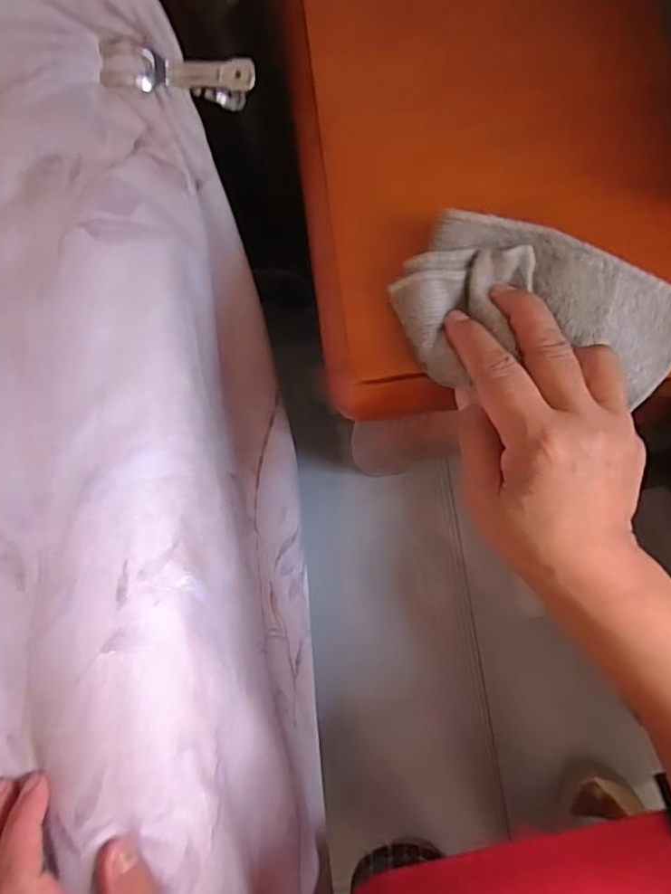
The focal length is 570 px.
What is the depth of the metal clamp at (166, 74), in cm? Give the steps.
Opposite edges: (102, 62), (254, 86)
Physical span ≈ 8.8 cm
Span in pixels = √((254 − 102)² + (86 − 62)²) = 154 px
Depth = focal length × physical span ÷ span in pixels = 570 × 8.8 ÷ 154 = 32.6 cm
